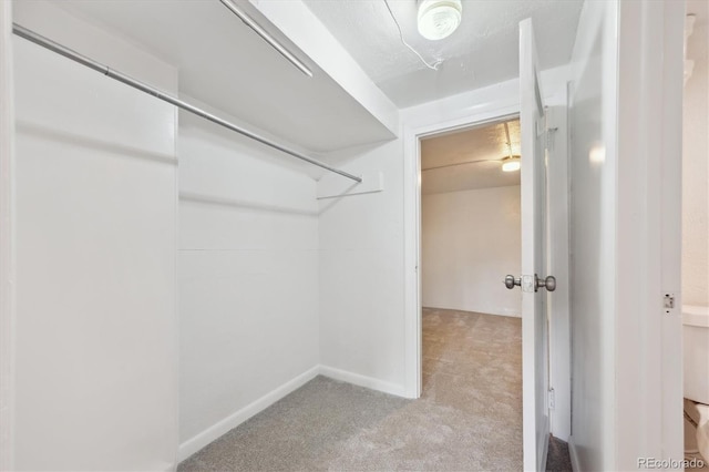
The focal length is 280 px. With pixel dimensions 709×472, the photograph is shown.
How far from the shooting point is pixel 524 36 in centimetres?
105

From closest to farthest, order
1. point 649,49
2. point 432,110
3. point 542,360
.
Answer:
1. point 649,49
2. point 542,360
3. point 432,110

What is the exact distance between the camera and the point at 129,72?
1133 mm

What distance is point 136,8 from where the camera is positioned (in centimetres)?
98

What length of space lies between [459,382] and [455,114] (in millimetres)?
2063

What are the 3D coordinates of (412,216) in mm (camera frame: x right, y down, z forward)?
(437, -146, 2068)

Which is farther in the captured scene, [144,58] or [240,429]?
[240,429]

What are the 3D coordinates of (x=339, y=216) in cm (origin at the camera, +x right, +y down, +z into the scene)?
(-13, -17, 239)

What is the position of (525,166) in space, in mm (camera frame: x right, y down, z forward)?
(649, -263, 1044)

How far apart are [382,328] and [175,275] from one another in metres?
1.49

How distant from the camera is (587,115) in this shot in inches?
45.3

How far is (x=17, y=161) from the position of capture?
87 centimetres

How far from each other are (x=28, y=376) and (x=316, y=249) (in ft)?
5.84

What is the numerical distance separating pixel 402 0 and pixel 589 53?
794mm

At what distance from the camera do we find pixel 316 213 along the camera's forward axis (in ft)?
8.16

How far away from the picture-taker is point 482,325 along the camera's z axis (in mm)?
3889

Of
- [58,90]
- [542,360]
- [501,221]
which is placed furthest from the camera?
[501,221]

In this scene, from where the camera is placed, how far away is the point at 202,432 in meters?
1.56

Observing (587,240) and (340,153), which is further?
(340,153)

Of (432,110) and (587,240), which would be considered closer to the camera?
(587,240)

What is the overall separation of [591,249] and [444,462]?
4.10 feet

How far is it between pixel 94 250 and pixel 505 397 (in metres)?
2.55

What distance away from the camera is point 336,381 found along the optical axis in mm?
2314
